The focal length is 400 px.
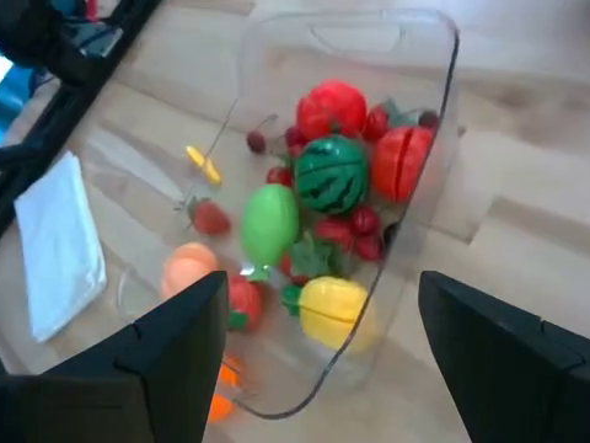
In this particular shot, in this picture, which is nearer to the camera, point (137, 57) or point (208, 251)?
point (208, 251)

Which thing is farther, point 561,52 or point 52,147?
point 52,147

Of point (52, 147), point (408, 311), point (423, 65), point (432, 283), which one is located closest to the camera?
point (432, 283)

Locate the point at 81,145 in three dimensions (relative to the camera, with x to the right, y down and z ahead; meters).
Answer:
(-0.305, -0.108, 0.571)

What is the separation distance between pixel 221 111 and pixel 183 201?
113 millimetres

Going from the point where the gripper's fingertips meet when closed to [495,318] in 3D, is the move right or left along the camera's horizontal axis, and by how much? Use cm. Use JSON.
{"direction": "right", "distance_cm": 2.7}

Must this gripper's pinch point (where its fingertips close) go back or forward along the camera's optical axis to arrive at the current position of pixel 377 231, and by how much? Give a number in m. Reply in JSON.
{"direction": "forward", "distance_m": 0.199}

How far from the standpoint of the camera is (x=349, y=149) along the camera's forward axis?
296 millimetres

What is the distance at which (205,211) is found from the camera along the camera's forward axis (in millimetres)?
383

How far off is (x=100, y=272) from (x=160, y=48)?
0.327m

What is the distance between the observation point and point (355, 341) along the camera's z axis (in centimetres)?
29.4

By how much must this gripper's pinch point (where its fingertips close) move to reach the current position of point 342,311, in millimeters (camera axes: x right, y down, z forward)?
(20, 41, 154)

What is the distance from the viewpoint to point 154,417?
6.1cm

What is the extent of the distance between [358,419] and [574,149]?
24.3cm

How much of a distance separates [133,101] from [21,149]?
182 millimetres

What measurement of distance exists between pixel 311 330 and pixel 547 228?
17.5 centimetres

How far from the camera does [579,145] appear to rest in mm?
277

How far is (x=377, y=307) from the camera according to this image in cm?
30.1

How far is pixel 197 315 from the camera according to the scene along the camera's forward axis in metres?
0.078

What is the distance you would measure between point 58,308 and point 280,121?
32.8 cm

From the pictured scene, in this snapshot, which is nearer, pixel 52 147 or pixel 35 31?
pixel 35 31

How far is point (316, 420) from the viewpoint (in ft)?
0.954

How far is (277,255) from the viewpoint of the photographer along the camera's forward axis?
31.7 centimetres

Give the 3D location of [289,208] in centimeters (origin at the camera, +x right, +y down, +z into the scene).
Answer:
(-0.4, -1.0, 32.2)

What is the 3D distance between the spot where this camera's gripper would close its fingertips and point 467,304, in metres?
0.036

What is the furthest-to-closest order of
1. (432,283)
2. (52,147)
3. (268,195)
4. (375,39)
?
(52,147), (375,39), (268,195), (432,283)

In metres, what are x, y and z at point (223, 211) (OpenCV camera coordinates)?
(-0.072, -0.010, 0.404)
